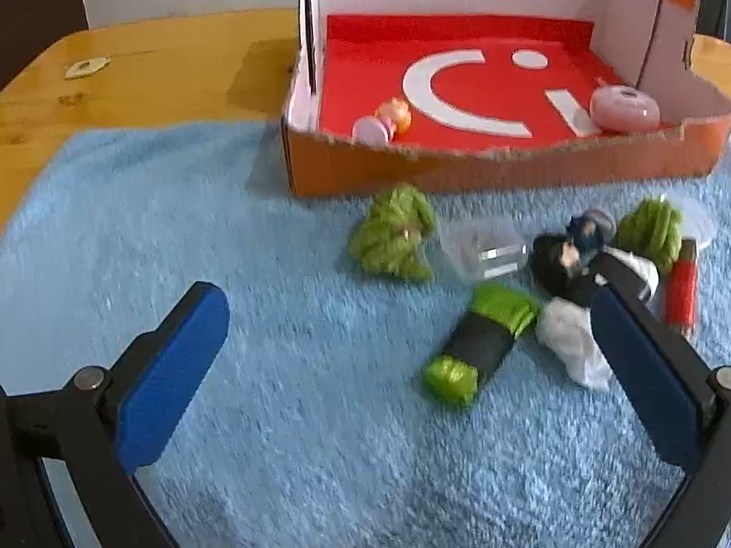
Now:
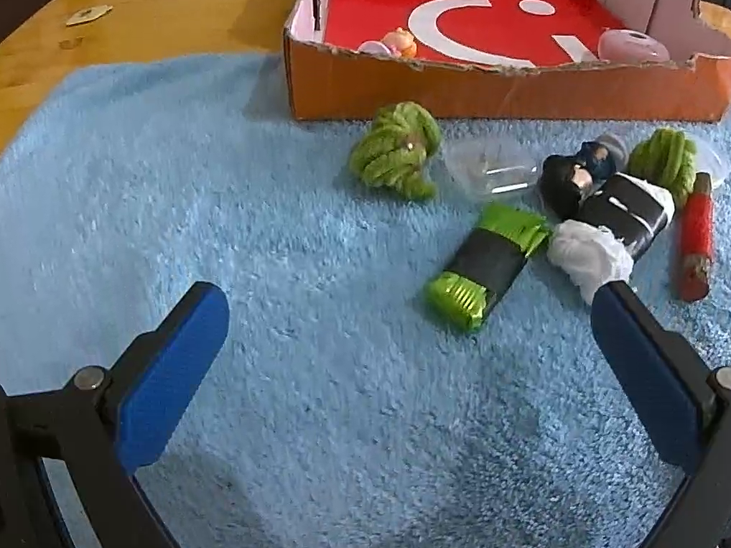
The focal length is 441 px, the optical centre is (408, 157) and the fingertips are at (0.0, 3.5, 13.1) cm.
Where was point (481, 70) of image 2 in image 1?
[473, 156]
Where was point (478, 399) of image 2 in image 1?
[471, 468]
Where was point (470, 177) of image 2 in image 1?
[464, 257]
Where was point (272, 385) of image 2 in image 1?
[287, 459]
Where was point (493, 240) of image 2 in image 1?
[485, 326]
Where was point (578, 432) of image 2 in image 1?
[561, 494]
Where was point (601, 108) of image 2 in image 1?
[592, 175]
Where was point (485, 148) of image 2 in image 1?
[478, 227]
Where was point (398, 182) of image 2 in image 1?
[395, 268]
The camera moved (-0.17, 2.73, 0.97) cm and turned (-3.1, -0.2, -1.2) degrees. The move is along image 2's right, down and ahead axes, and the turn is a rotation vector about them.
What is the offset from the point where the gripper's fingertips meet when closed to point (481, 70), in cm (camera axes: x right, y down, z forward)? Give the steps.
In image 1: (473, 156)
Lens distortion: small
Corrected for the turn = (473, 156) rotated by (3.1, 0.2, 1.2) degrees = (475, 133)
Disparity in y = 133 - 70 = 63 px
Pixels from centre = 133 - 157 = -24 px
Depth = (focal length · move down - pixels from centre · move ahead) / disparity = (441 · 2.73 - (-24) · 0.97) / 63 = (1203.93 - (-23.28)) / 63 = 1227.21 / 63 = 19.5 cm
Right of the camera = (x - centre x) · depth / focal length = (481 - 408) · 19.5 / 441 = 3.2 cm
Down from the camera = (y - centre y) · depth / focal length = (70 - 157) · 19.5 / 441 = -3.8 cm
From the fingertips = (right, down, depth) - fingertips = (3.2, -3.8, 19.5) - (0.0, 3.5, 13.1) = (3.2, -7.3, 6.4) cm
Is that point where the fingertips would close? no
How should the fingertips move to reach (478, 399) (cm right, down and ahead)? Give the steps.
In image 1: (471, 468)
Lens distortion: too large to triangulate
Depth by eye ≈ 12.3 cm
Right of the camera ≈ 2.2 cm
Down from the camera ≈ 7.6 cm
From the fingertips = (right, down, depth) - fingertips = (2.2, 7.6, 12.3) - (0.0, 3.5, 13.1) = (2.2, 4.1, -0.8) cm
Is that point where the fingertips would close? no
